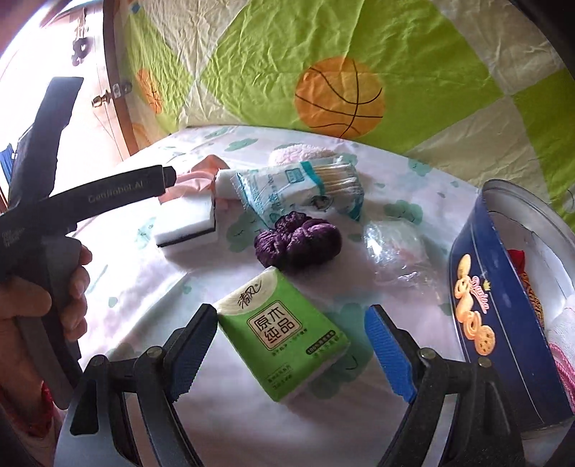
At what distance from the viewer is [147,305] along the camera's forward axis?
0.482 ft

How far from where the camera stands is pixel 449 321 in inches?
4.98

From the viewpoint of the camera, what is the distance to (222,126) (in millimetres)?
455

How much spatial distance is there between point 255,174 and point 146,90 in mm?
619

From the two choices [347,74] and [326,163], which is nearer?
[326,163]

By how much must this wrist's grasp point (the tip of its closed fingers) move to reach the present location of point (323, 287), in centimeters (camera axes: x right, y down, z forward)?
(2.3, -0.7, 2.7)

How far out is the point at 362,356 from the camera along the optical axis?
12.0 cm

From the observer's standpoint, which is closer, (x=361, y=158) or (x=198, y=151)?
(x=361, y=158)

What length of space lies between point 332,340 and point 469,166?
1.141 ft

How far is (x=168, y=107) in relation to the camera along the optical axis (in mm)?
453

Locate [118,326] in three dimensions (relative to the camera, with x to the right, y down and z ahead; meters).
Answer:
(-0.141, 0.064, 0.132)

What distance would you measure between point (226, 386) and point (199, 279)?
87 millimetres

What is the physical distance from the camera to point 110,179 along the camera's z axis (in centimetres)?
8.5

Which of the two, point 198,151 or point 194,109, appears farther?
point 194,109

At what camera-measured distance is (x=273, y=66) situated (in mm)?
275

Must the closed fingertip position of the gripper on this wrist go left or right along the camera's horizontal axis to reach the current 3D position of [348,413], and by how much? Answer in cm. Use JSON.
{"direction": "right", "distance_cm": 3.2}

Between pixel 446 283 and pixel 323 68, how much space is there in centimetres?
32.1

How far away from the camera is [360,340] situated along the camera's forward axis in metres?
0.13

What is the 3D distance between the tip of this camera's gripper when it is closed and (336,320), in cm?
3.3

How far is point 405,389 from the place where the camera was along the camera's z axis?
0.06m

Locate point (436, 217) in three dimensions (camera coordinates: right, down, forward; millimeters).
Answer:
(164, -33, 207)

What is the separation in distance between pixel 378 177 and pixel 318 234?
6.93 inches

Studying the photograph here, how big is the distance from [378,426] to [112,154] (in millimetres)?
1157

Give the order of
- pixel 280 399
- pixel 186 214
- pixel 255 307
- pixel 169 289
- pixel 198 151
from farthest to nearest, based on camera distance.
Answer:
pixel 198 151 → pixel 186 214 → pixel 169 289 → pixel 255 307 → pixel 280 399

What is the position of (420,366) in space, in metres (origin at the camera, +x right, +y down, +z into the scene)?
(0.049, 0.045, 0.064)

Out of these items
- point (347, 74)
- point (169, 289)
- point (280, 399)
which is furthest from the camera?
point (347, 74)

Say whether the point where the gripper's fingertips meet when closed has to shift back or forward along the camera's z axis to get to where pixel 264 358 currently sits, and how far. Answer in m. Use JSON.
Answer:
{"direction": "back", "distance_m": 0.030}
